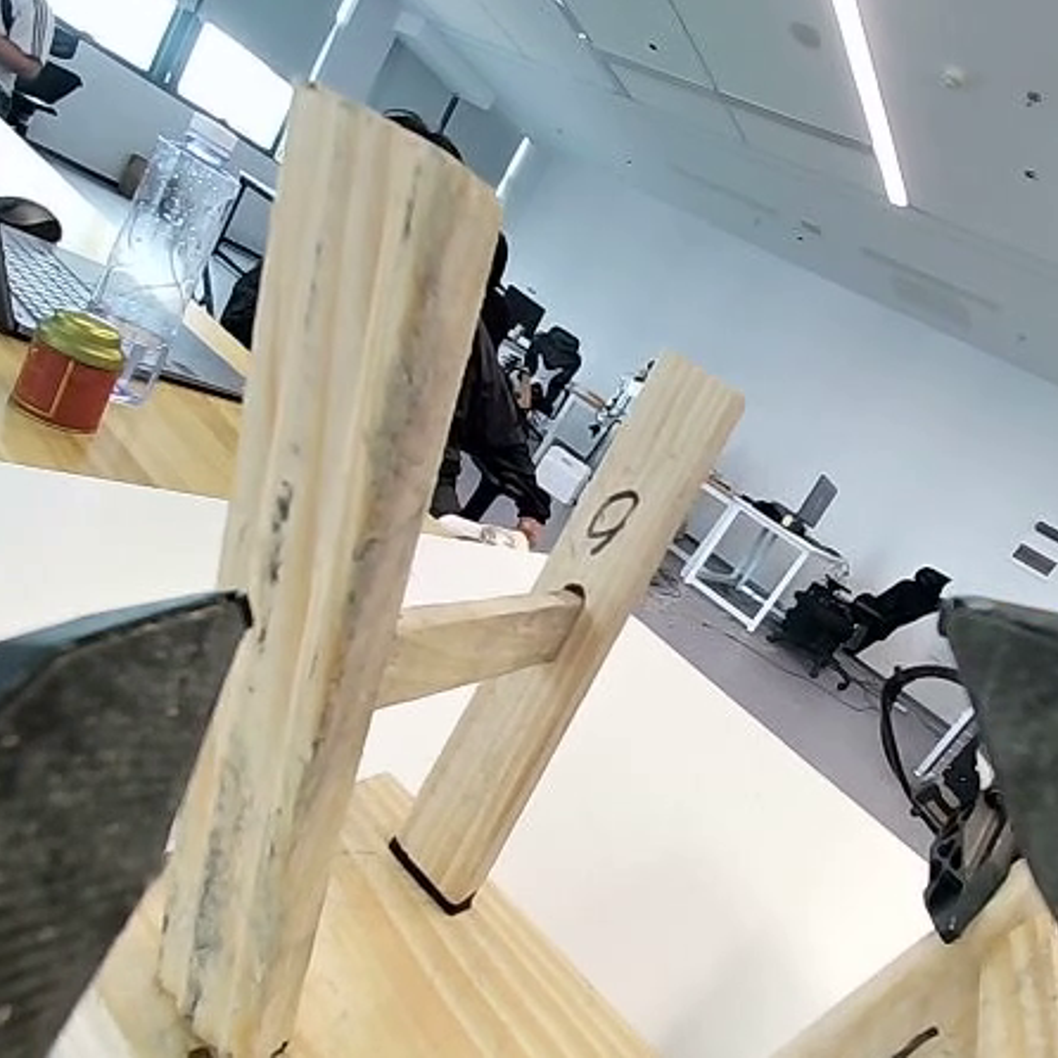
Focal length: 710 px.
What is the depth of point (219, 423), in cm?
62.4
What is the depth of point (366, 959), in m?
0.22
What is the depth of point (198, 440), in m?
0.57
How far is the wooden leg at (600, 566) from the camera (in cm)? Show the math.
True span ≈ 20.4 cm
Edge pixels: (425, 887), (705, 375)
Apparent span = √((705 - 425)² + (887 - 375)²) = 584 px
Depth = focal length · true span / apparent span = 710 · 20.4 / 584 = 24.8 cm
